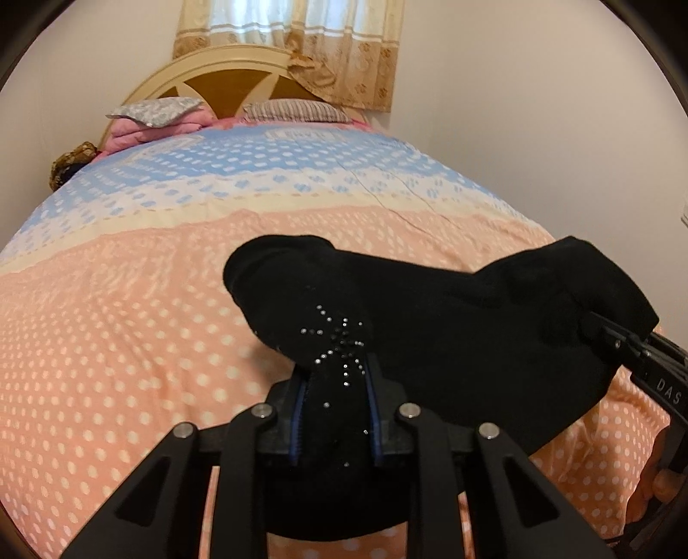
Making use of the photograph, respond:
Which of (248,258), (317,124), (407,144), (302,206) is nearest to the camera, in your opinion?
(248,258)

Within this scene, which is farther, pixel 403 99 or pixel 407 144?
pixel 403 99

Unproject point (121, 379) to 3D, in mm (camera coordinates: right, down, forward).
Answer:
(-175, 70, 154)

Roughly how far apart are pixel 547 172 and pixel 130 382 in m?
1.637

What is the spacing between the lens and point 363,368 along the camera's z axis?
0.099m

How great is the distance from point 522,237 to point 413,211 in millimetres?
242

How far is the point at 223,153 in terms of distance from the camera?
24.72 inches

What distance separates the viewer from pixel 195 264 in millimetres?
268

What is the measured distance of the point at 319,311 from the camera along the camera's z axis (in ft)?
0.357

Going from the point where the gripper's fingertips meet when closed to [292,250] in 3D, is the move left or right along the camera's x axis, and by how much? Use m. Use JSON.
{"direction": "left", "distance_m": 0.022}

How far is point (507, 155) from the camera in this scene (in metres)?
1.138

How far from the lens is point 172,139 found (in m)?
0.832

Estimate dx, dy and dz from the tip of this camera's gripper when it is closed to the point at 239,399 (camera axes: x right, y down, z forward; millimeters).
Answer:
(-64, 35, 28)

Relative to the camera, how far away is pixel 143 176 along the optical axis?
481mm

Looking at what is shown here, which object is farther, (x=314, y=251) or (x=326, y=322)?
(x=314, y=251)

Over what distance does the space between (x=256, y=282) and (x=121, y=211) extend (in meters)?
0.438

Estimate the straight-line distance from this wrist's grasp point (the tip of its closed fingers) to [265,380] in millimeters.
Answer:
66

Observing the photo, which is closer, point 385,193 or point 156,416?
point 156,416

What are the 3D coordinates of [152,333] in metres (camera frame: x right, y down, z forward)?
(-0.165, 0.035, 0.195)

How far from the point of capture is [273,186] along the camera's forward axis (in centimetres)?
44.4

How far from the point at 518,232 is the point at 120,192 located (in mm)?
869

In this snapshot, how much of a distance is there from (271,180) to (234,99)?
1.319 metres

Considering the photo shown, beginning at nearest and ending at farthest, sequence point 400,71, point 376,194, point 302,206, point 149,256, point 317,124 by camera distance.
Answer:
1. point 149,256
2. point 302,206
3. point 376,194
4. point 317,124
5. point 400,71

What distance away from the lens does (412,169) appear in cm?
66.0

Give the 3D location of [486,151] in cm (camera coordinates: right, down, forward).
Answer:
(93.9, -89.2, 127.0)

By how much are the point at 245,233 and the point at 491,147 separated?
5.329ft

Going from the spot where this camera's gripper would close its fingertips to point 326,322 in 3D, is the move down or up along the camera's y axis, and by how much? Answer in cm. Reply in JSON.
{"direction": "up", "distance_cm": 2.3}
